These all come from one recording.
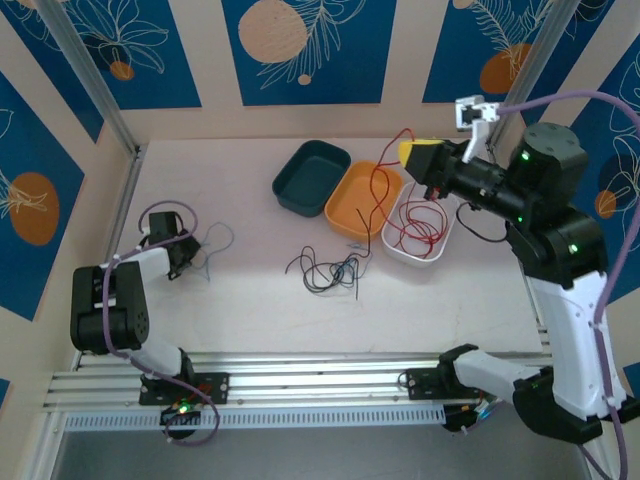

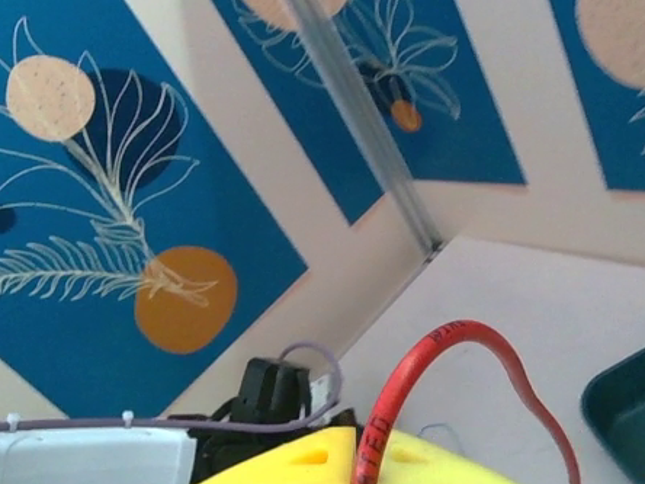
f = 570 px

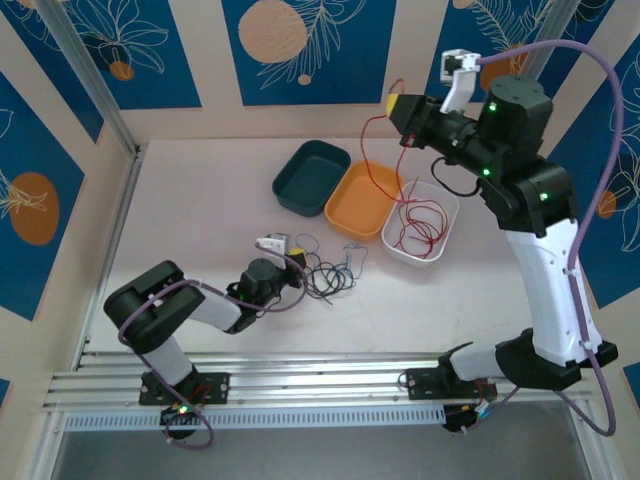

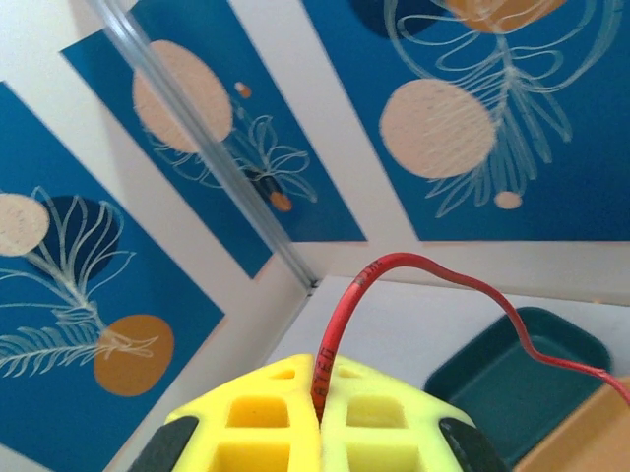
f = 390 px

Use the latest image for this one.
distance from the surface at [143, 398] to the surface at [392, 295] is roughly 57cm
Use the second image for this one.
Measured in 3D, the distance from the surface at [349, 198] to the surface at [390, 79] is 22cm.
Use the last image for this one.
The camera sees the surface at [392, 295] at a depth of 88cm.
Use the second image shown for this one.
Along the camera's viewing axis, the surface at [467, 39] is 74cm out.
